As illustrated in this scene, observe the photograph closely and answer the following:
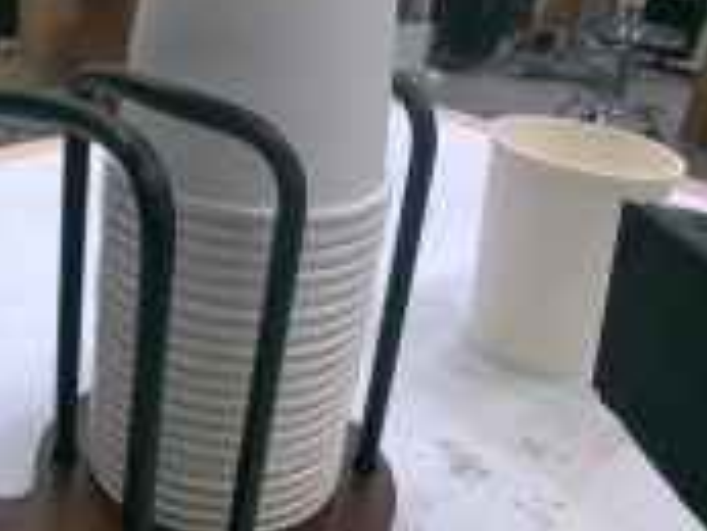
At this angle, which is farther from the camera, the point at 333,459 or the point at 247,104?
the point at 333,459

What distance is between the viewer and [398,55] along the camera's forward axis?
2840mm

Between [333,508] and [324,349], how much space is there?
0.056m

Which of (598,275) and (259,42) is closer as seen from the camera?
(259,42)

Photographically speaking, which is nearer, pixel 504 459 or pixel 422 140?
pixel 422 140

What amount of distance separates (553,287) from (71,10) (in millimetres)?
2871

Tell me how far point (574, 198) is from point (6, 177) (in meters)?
0.307

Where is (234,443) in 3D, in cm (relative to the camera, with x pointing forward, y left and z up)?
(22.4, 3.1, -4.5)

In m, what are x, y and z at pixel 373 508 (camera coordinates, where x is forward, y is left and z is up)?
(0.263, -0.005, -0.070)

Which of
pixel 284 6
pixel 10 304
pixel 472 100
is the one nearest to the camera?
pixel 284 6

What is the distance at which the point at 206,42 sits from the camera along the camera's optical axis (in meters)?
0.190

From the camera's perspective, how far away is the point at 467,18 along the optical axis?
4.326m

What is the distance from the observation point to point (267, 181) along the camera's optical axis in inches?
7.93

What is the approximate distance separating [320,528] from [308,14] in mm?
140

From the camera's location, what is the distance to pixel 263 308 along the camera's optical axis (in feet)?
0.628

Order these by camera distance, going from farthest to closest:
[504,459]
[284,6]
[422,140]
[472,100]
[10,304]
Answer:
1. [472,100]
2. [10,304]
3. [504,459]
4. [422,140]
5. [284,6]

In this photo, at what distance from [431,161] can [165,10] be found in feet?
0.273

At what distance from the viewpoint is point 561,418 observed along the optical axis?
348mm

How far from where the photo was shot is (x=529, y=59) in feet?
15.064

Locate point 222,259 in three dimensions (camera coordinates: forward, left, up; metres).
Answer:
(0.204, 0.031, 0.002)

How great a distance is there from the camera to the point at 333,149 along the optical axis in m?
0.203

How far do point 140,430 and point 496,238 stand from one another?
8.84 inches

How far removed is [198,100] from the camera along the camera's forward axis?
6.98 inches
